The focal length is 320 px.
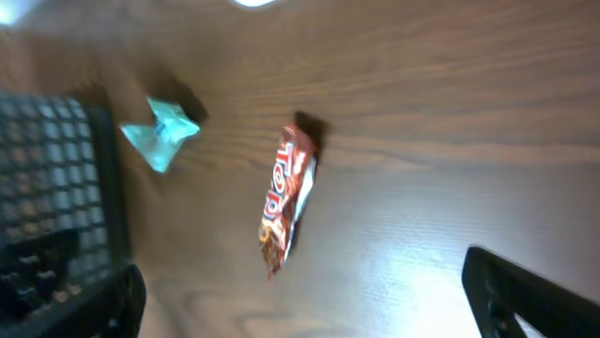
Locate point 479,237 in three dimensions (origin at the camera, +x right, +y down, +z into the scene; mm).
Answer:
(151, 58, 268)

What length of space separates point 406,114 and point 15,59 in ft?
3.04

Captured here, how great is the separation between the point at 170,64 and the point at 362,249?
357 millimetres

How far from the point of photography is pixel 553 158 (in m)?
0.23

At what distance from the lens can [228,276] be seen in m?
0.44

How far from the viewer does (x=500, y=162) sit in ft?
0.83

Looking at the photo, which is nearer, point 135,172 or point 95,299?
point 95,299

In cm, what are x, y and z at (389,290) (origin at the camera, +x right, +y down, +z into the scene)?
(8.9, 12.1, 31.7)

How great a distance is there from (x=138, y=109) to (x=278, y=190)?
1.014ft

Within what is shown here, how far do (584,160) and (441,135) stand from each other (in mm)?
96

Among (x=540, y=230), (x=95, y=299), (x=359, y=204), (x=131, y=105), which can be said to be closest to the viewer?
(x=95, y=299)

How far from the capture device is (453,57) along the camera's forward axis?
0.26 m

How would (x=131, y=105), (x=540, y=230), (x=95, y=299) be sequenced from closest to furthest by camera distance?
1. (x=95, y=299)
2. (x=540, y=230)
3. (x=131, y=105)

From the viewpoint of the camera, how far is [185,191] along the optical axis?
464 mm

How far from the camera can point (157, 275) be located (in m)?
0.54

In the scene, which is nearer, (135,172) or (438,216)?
(438,216)

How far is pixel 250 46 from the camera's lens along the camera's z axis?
1.195ft

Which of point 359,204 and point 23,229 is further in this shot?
point 23,229

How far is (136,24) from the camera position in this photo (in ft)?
1.55

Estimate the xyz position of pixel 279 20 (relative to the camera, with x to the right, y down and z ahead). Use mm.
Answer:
(-22, -161, 339)

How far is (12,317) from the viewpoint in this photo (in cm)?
28.1

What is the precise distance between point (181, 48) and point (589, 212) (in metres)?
0.46

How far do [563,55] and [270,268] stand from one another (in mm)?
322
